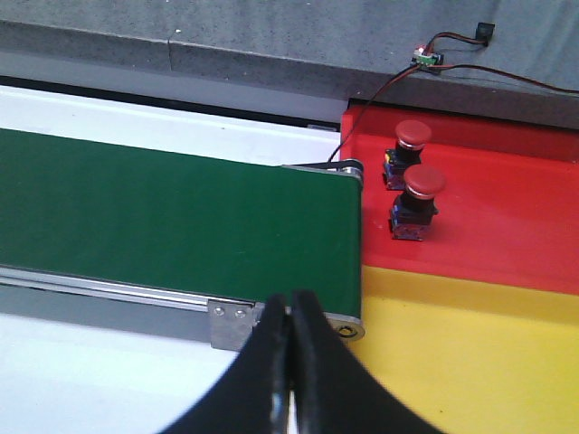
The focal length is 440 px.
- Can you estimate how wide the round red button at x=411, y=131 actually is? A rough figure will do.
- The real-world width of the round red button at x=411, y=131 is close to 0.04 meters.
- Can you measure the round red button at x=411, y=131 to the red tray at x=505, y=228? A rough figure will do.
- The direct distance between the round red button at x=411, y=131 and the red tray at x=505, y=228 works out to 0.15 meters.
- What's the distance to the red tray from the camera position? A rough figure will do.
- From the lens, the red tray is about 0.48 meters away.
